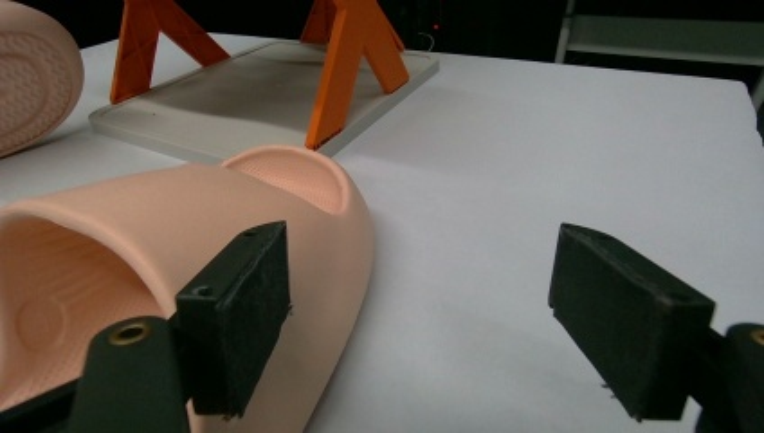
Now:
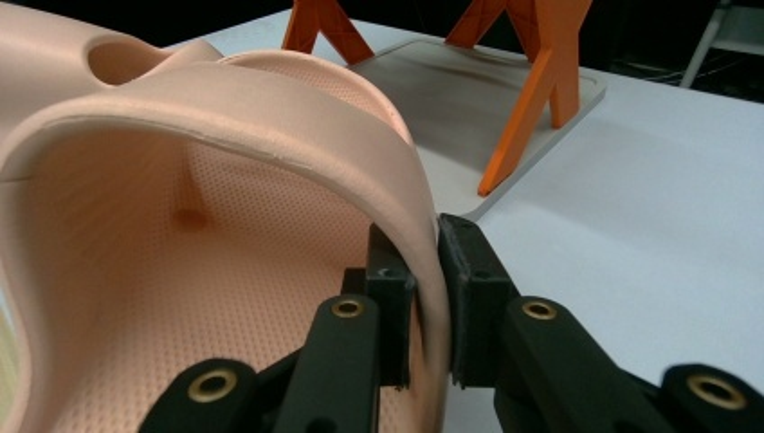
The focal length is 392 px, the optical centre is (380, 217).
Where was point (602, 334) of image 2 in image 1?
[411, 243]
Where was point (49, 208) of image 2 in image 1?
out of view
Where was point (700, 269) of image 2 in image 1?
[499, 182]
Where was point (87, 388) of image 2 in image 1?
out of view
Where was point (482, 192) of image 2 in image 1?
[309, 146]
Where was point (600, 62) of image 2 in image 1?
hidden
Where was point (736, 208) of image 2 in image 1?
[533, 135]
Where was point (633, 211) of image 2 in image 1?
[451, 149]
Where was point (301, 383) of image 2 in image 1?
on the gripper
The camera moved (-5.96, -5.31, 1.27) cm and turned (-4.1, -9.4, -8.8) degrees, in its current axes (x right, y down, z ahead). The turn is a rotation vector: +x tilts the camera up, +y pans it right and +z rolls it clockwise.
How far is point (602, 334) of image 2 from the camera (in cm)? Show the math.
Same point in image 1: (411, 243)
Lens distortion: small
With the camera's turn undone = (411, 243) rotated by (4.1, 9.4, 8.8) degrees = (474, 225)
Parallax in x = 474 - 602 = -128 px
Pixels from centre = 474 - 380 = 94 px
Depth = (focal length * move right - pixels from centre * move ahead) / parallax = (392 * (-5.96) - 94 * 1.27) / (-128) = (-2336.32 - 119.38) / (-128) = -2455.7 / (-128) = 19.2 cm
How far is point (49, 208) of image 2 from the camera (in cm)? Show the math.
Same point in image 1: out of view, so can't triangulate
Depth ≈ 9.2 cm
